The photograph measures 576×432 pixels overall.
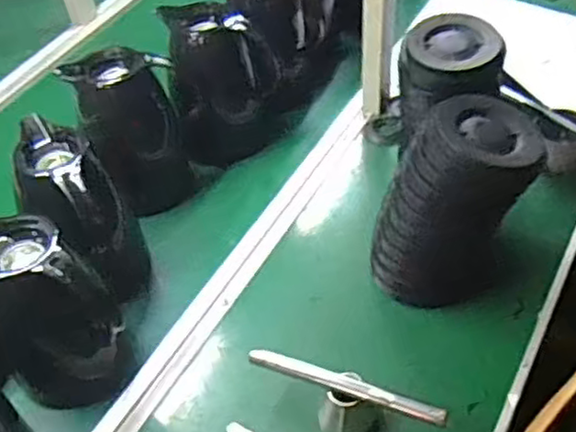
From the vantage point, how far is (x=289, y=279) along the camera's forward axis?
84.2cm

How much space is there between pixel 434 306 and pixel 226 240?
29.9 cm

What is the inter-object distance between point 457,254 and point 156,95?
16.51 inches

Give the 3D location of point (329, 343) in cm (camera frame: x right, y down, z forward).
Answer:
(4.8, 14.6, 78.5)

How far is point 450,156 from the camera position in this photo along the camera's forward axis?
68.0 cm

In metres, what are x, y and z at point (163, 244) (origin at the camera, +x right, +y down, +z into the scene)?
(-0.163, 0.037, 0.909)

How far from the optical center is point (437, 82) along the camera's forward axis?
0.82 metres

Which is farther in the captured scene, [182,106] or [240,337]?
[182,106]

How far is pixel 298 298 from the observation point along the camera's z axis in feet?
2.70

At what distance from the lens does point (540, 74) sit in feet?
3.59

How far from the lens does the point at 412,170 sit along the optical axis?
28.17 inches

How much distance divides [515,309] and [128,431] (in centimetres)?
44.7

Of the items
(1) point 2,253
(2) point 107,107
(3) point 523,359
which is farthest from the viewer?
(2) point 107,107

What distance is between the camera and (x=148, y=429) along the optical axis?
0.72 metres

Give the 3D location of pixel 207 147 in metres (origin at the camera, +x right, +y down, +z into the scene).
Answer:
(-0.109, -0.094, 0.951)

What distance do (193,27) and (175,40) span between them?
0.03 m

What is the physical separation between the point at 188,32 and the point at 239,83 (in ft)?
0.31

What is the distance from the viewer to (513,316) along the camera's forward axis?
30.67 inches

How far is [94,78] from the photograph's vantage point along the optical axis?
0.84 m

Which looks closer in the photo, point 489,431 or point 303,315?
point 489,431

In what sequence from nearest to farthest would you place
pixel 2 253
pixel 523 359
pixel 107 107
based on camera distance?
pixel 2 253 → pixel 523 359 → pixel 107 107

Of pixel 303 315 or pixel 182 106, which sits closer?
pixel 303 315

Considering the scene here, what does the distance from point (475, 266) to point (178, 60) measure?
1.462 ft
